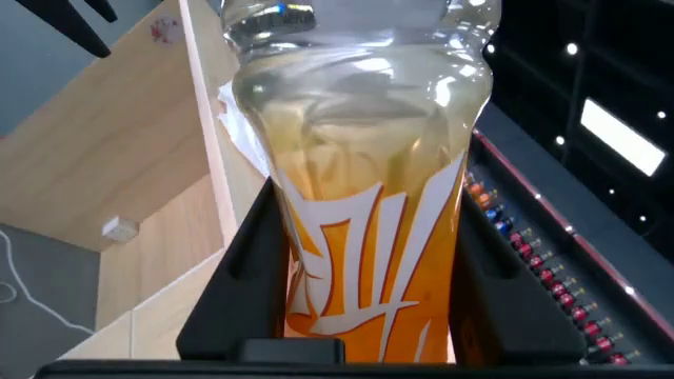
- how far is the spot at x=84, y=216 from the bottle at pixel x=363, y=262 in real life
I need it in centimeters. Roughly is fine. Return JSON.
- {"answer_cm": 140}
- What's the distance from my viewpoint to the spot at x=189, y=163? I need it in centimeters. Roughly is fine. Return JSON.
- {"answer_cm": 118}
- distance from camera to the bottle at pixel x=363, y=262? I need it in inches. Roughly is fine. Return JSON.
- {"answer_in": 3}
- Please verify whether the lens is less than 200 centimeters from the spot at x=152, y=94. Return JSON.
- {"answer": true}
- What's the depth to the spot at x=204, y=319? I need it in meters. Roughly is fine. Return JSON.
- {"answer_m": 0.07}
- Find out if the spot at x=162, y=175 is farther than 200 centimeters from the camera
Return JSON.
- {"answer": false}
